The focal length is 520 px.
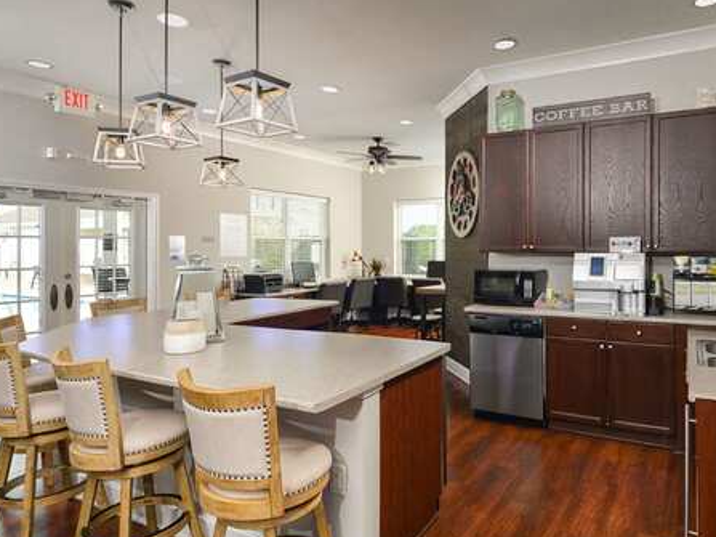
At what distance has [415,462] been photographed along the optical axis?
7.41 ft

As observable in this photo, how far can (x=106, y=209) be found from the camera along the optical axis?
575 cm

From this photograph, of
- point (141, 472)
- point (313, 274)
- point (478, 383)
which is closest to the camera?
point (141, 472)

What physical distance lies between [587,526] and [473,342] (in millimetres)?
1729

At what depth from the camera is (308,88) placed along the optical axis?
5.17m

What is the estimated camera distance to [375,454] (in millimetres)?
1986

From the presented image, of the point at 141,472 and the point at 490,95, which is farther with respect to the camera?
the point at 490,95

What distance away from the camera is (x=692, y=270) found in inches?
130

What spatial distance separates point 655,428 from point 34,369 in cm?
381

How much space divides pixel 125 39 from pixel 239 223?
3316 millimetres

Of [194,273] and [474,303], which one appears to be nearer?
[194,273]

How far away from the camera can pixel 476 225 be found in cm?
485

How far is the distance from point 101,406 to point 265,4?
2.57 metres

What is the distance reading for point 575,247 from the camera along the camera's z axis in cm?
377

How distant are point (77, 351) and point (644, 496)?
2921mm

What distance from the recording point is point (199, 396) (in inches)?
63.7

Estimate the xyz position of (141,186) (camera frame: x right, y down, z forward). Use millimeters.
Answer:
(-2290, -877, 5969)

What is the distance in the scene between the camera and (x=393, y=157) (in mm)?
6725

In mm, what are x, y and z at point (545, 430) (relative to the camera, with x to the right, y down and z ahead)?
(1381, 1191, 3686)

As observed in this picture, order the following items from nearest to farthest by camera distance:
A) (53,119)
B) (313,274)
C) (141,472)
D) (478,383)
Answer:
(141,472) → (478,383) → (53,119) → (313,274)

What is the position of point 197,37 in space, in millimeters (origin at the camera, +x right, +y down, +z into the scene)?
(-1137, -1669, 3974)

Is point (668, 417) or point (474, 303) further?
point (474, 303)

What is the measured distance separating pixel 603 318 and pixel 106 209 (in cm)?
493
